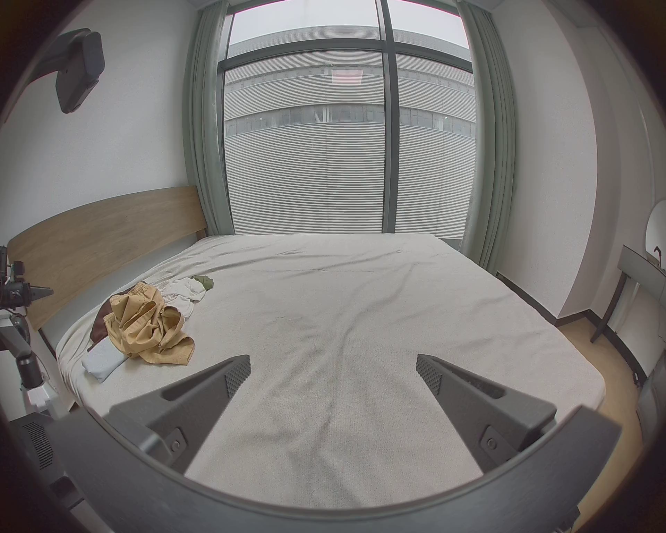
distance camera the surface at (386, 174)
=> approx. 128.4 cm
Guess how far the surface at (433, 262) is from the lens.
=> approx. 83.6 cm
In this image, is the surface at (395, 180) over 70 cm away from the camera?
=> yes
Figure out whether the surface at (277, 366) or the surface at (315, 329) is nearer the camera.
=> the surface at (277, 366)
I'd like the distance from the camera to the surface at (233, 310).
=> approx. 53.5 cm
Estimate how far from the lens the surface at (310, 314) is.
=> approx. 51.9 cm
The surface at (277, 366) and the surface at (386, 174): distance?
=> approx. 143.4 cm
